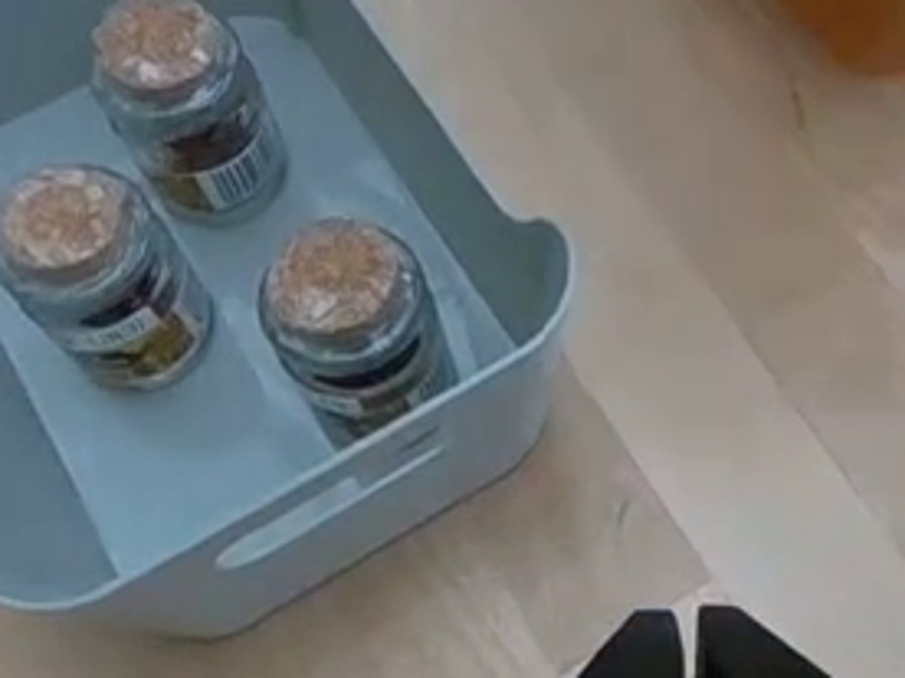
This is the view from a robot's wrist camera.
The spice jar @ (90,263): how wide? Give it in cm. Round it. Reply in plain English.
The breadth of the spice jar @ (90,263) is about 4 centimetres.
The grey bin — depth? Give it in cm. Round it. Reply in plain English.
The depth at the grey bin is 28 centimetres.
Find the distance between the spice jar @ (90,263) and the camera. Give it in cm. Round it. Reply in plain English.
The depth at the spice jar @ (90,263) is 25 centimetres.
